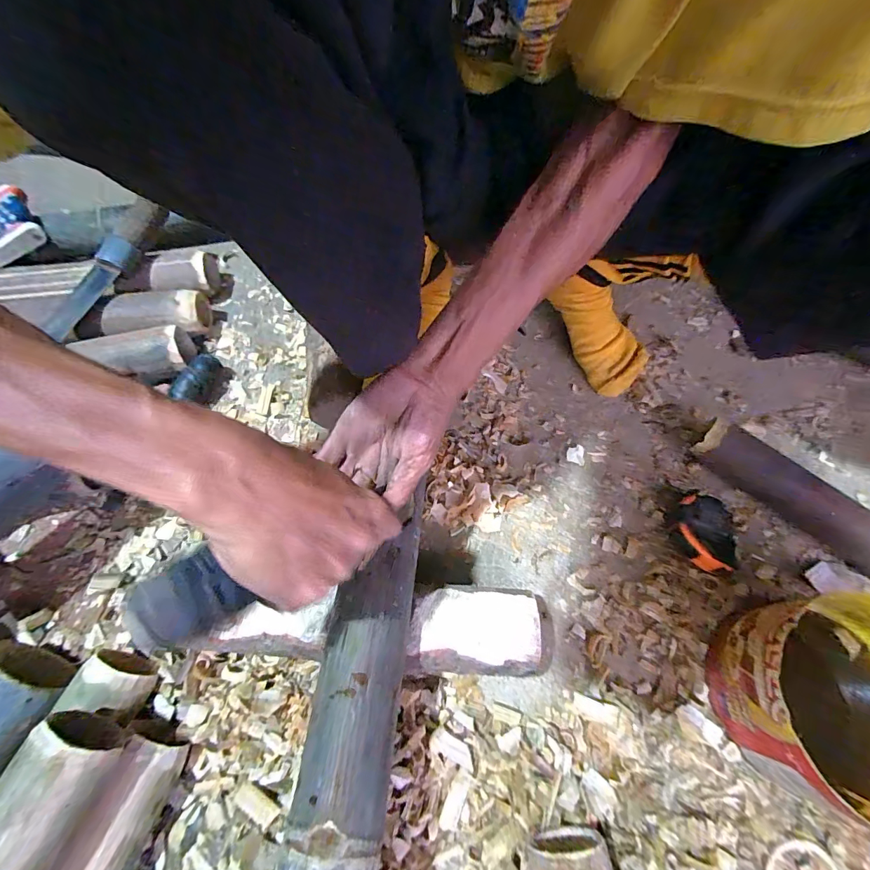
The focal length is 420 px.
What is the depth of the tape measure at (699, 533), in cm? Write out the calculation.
Edge pixels: (704, 494), (704, 572)
Real span ~ 8.0 cm
Apparent span = 572 - 494 = 78 px
Distance from the camera = focal length * real span / apparent span = 420 * 8.0 / 78 = 43.1 cm
